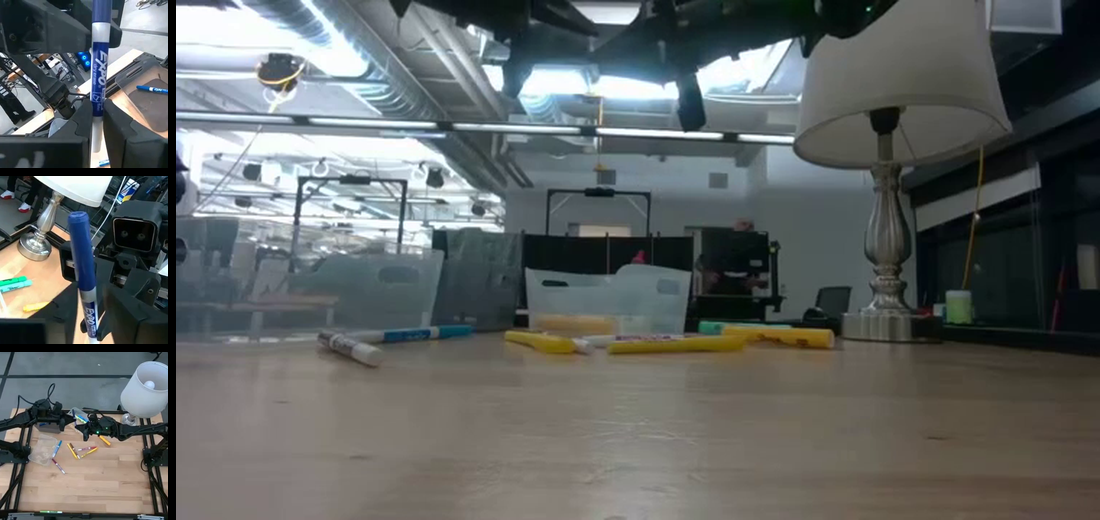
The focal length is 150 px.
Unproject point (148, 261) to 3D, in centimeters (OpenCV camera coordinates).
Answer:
(7.9, 0.2, 19.2)

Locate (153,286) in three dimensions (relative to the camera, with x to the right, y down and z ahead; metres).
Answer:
(0.071, 0.028, 0.160)

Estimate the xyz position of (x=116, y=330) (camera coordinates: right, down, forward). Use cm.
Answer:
(1.6, 3.6, 7.8)

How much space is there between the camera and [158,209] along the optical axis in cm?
16.5

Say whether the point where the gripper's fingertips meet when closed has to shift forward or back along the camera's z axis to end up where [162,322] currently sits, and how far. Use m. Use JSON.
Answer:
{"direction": "back", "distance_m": 0.065}

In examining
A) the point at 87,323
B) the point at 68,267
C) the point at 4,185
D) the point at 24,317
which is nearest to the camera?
the point at 87,323

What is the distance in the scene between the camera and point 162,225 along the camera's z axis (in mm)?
169

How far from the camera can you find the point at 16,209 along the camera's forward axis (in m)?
2.519

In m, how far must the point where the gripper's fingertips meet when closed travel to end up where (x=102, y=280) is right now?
0.067

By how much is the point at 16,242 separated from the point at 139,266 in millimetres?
527

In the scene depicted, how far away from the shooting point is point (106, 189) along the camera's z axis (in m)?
0.446

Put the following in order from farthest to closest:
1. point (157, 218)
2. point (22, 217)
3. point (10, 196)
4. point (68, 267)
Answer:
point (10, 196) → point (22, 217) → point (68, 267) → point (157, 218)

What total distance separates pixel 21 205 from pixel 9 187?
371mm

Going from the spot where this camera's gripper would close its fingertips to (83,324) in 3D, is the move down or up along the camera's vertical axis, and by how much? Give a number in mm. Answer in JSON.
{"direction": "down", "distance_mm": 37}

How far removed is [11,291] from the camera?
0.424 metres

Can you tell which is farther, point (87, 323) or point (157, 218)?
point (157, 218)

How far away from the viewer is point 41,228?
53.8 cm

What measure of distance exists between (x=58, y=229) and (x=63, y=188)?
496 millimetres

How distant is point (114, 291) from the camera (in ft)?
0.282

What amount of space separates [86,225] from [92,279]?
0.035m

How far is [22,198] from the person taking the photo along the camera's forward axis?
2.767 metres

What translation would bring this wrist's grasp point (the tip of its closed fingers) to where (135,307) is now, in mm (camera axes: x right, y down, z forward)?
(21, 1, -42)

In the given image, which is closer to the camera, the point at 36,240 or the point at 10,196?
the point at 36,240

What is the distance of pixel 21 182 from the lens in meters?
2.807

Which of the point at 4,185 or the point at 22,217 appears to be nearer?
the point at 22,217

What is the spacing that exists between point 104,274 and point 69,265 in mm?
68

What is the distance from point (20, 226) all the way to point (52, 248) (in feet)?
5.838
